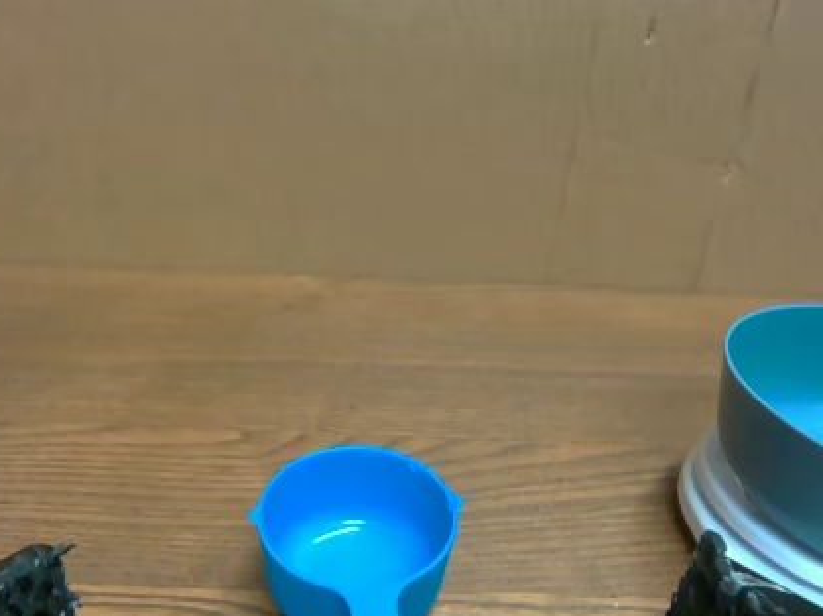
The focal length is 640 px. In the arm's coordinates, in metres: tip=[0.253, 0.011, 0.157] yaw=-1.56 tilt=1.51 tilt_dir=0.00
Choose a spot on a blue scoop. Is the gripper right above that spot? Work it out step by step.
Blue scoop: pixel (357, 510)
Where the gripper would land: below the image
Offset right in the image ≈ -0.004 m
Offset up in the image ≈ 0.177 m
Image right, in the arm's axes = (cos(yaw), sin(yaw)) = (cos(-1.56), sin(-1.56)) = (0.011, -1.000)
Image up, in the arm's axes = (-sin(yaw), cos(yaw)) = (1.000, 0.011)
Move = offset right · image right + offset up · image up = -0.004 · (0.011, -1.000) + 0.177 · (1.000, 0.011) = (0.177, 0.006) m
Goal = tip + move = (0.253, 0.011) + (0.177, 0.006) = (0.430, 0.017) m
Distance to move = √(0.177² + 0.006²) = 0.177 m
Lined up (within 0.02 m)? 0.177 ≥ 0.02, so no
